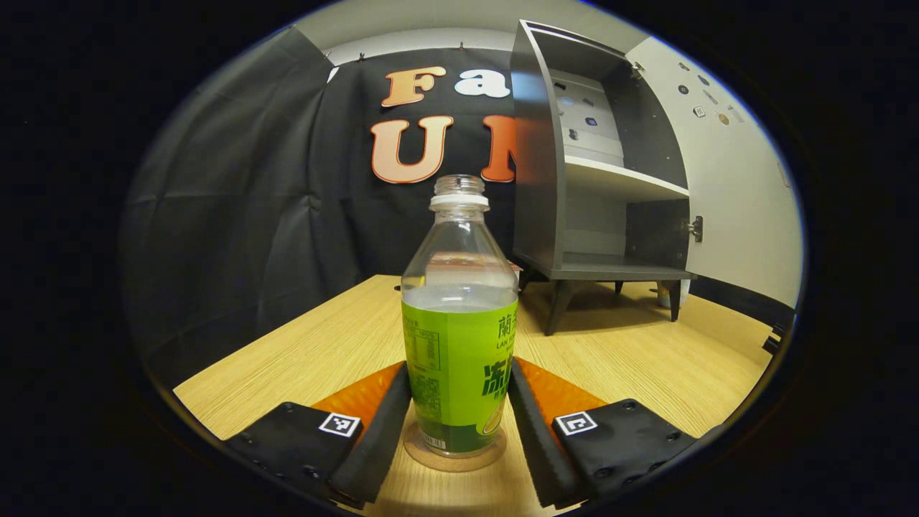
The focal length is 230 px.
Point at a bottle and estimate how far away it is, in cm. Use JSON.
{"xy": [459, 323], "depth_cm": 9.3}
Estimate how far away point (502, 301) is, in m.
0.102
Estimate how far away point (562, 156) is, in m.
0.293
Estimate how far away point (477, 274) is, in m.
0.104
